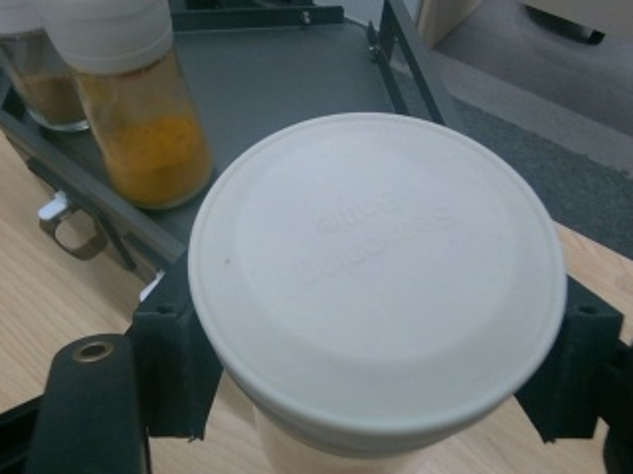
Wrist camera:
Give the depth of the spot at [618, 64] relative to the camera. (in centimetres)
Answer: ~176.1cm
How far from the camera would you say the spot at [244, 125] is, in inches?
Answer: ~12.6in
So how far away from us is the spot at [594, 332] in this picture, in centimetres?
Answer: ~6.8cm
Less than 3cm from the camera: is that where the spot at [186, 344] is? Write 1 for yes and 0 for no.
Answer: 0
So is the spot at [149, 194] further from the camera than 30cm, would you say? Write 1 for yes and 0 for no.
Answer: 0
